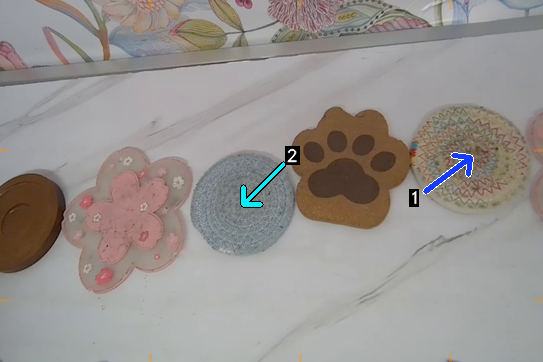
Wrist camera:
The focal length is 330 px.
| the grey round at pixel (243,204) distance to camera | 34 centimeters. |
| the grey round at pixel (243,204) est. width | 11 centimeters. |
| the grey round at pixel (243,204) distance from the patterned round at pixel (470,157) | 22 centimeters. |
